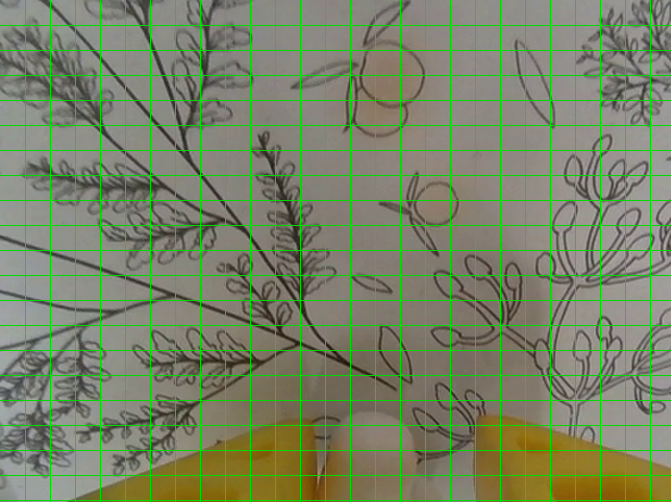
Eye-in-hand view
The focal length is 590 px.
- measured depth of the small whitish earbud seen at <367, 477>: 9 centimeters
